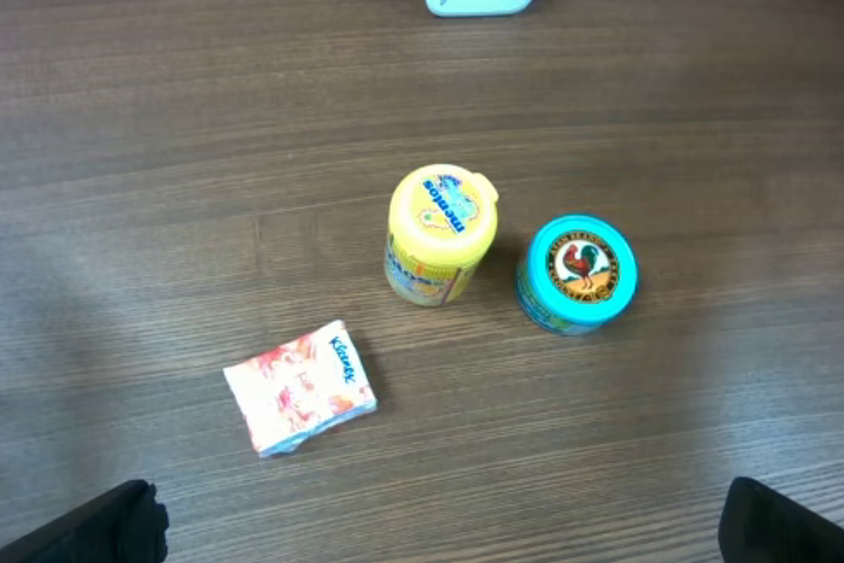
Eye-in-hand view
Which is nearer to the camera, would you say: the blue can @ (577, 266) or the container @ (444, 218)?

The container is the nearer one.

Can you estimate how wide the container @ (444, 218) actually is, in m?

My estimate is 0.054 m.

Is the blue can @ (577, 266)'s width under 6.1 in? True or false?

true

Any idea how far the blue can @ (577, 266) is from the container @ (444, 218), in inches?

That's roughly 4.4 in.

